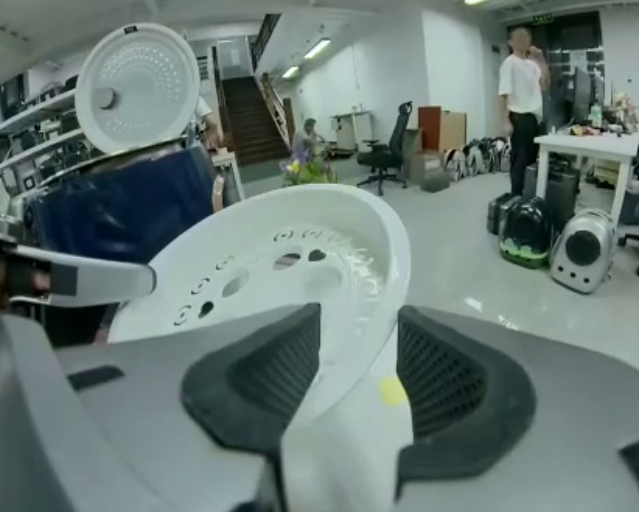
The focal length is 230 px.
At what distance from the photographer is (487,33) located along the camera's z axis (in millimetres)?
2085

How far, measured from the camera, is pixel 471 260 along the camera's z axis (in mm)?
1361

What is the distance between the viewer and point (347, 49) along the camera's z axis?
3.29 metres

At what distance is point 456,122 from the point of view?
247.8 cm

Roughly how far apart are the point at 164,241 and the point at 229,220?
88mm

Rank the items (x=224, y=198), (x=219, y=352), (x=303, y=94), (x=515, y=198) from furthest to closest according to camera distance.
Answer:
(x=303, y=94)
(x=515, y=198)
(x=224, y=198)
(x=219, y=352)

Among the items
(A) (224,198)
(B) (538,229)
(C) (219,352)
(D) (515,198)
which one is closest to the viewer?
(C) (219,352)

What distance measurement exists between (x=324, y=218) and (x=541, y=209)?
1531mm

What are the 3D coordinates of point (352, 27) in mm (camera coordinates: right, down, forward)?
(434, -4040, 2905)

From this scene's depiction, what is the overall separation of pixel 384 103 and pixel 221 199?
3.90 metres

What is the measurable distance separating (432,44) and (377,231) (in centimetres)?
358.8

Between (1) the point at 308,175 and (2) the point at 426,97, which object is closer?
(1) the point at 308,175

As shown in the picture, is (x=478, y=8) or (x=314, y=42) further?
(x=314, y=42)

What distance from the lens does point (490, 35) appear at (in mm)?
2107

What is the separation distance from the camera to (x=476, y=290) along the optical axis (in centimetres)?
116.1

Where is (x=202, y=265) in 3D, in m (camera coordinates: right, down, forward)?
(-0.112, 0.012, 0.225)

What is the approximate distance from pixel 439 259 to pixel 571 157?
5.441 ft

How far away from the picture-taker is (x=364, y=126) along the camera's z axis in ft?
11.98

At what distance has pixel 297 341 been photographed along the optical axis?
0.316 ft

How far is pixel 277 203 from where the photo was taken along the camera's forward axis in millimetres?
230

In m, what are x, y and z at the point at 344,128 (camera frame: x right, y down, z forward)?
(0.426, -2.420, 4.014)

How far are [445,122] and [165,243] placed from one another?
3291mm

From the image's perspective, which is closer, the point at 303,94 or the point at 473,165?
the point at 473,165
